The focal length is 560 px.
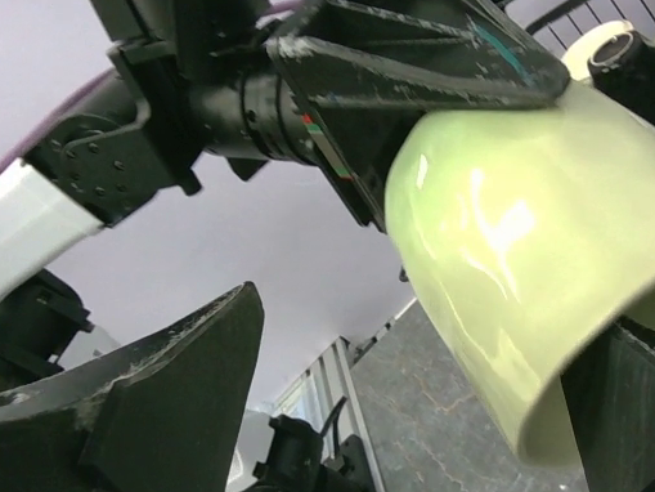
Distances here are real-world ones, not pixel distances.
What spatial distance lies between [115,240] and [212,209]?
0.427 feet

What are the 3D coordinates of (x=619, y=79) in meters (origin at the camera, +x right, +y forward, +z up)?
(0.289, 0.510, 0.165)

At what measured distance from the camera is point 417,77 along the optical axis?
148 mm

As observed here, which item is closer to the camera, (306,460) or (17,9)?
(306,460)

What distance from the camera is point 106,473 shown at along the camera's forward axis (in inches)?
3.13

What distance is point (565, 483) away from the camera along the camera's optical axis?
0.43 meters

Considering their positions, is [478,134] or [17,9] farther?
[17,9]

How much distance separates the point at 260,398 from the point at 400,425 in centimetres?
32.9

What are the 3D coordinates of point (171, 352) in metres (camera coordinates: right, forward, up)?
(-0.026, 0.101, -0.018)

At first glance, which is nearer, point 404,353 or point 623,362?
point 623,362

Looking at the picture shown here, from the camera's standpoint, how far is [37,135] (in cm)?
31.0

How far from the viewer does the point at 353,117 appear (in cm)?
18.9

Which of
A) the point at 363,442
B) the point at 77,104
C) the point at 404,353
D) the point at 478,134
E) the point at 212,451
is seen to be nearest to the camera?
the point at 212,451

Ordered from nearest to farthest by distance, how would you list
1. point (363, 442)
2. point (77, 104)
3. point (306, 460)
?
point (77, 104)
point (306, 460)
point (363, 442)

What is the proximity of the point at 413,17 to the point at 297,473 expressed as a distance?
45.7 centimetres

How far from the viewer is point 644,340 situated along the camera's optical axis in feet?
0.30

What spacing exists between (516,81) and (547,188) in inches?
1.23

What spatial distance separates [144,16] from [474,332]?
7.72 inches

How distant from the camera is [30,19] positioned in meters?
0.68

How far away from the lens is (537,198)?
0.12 meters

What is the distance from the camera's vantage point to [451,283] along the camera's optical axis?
140mm

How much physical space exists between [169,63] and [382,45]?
0.438 ft

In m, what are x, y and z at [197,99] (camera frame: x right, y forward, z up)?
(-0.060, 0.271, 0.069)
